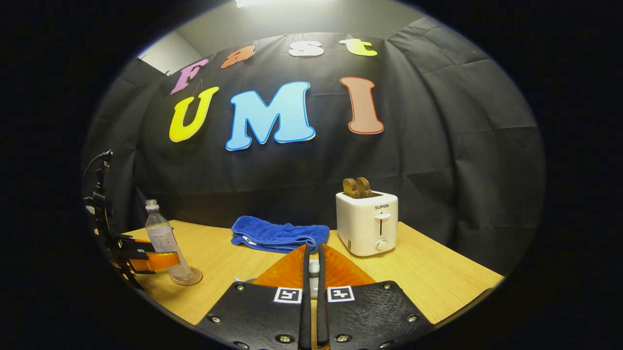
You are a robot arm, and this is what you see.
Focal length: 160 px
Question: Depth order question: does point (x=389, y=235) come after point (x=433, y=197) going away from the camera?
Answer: no

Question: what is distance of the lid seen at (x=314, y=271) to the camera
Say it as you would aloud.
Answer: four inches

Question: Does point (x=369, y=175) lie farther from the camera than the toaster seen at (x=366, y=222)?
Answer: yes

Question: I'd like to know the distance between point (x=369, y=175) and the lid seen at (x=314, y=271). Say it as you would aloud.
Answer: twenty-one inches

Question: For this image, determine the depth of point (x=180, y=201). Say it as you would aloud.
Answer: twenty-one inches

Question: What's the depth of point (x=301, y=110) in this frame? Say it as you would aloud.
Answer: twenty-one inches

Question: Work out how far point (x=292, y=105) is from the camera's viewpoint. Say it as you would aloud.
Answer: twenty-one inches

